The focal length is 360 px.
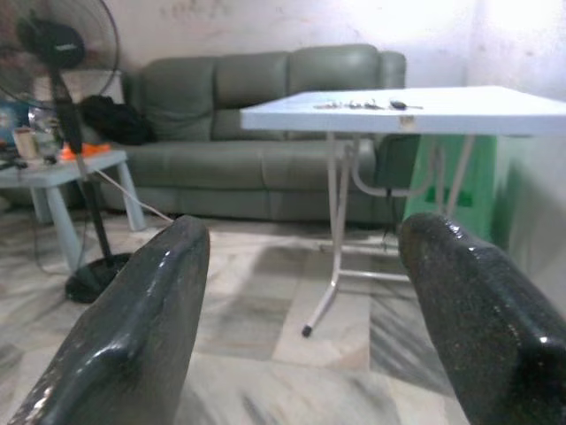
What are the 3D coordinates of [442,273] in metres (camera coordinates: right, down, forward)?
(0.035, 0.014, 0.079)

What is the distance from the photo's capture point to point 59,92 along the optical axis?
3.992 ft

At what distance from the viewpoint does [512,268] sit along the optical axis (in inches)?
2.67

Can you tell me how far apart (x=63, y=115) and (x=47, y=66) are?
0.544 feet

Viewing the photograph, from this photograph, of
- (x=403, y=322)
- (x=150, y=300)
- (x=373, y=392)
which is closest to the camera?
(x=150, y=300)

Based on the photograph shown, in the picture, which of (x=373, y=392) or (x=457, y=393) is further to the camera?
(x=373, y=392)

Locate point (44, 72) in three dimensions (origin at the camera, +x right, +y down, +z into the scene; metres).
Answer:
(-0.775, -0.445, 1.165)

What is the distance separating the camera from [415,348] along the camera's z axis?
1.084 metres

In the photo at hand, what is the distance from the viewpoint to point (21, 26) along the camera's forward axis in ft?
3.465

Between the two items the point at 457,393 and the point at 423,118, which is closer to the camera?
the point at 457,393

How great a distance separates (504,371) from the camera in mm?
60

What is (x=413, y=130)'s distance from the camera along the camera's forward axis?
0.773m

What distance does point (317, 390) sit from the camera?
965 millimetres

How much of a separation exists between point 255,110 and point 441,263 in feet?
2.759

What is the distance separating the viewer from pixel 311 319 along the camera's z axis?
1.168 metres

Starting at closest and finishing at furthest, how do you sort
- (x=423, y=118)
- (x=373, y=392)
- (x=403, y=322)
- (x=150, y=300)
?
(x=150, y=300) < (x=423, y=118) < (x=373, y=392) < (x=403, y=322)

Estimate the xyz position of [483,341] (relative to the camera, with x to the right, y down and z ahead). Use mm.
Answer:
(36, 24, 65)

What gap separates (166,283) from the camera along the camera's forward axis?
6.7 centimetres

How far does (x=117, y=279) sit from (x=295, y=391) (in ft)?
3.339

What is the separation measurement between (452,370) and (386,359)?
1.087m

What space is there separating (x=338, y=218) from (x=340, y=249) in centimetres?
10.9

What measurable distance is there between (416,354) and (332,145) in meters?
0.667
